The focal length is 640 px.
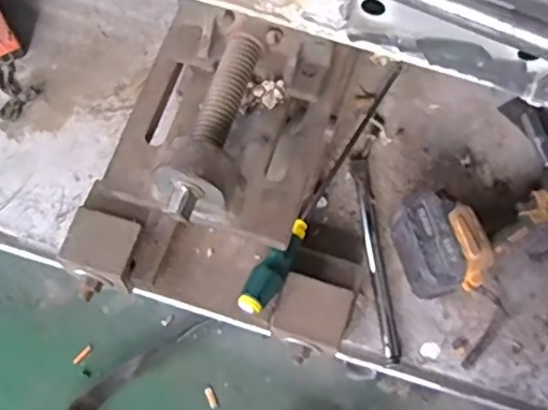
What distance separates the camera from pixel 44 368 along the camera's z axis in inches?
49.74

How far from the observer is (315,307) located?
0.72 metres

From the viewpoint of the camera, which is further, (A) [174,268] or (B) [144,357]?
(B) [144,357]

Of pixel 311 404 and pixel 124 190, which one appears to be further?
pixel 311 404

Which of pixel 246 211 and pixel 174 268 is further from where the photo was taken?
pixel 174 268

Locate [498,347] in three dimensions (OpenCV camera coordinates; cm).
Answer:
(26.8, 17.0, 76.6)

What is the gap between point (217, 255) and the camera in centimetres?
77.2

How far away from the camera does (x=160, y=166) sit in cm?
49.4

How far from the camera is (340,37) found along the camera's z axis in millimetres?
498

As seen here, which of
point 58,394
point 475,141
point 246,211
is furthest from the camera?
point 58,394

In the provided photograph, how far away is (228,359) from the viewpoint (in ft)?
4.15

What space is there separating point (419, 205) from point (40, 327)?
0.88m

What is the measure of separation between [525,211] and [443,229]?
12.5 centimetres

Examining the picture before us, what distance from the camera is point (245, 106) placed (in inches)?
23.07

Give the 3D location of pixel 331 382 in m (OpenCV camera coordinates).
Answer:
(0.113, 0.348, 1.253)

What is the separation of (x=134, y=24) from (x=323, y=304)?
486mm

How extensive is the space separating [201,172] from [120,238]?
29.7 centimetres

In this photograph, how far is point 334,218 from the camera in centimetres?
81.4

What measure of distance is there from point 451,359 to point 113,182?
450 mm

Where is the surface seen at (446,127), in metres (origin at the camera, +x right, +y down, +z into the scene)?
(0.235, -0.106, 0.878)

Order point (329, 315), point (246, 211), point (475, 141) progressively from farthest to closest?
point (475, 141), point (329, 315), point (246, 211)

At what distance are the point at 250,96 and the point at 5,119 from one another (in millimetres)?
434

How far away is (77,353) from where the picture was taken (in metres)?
1.27
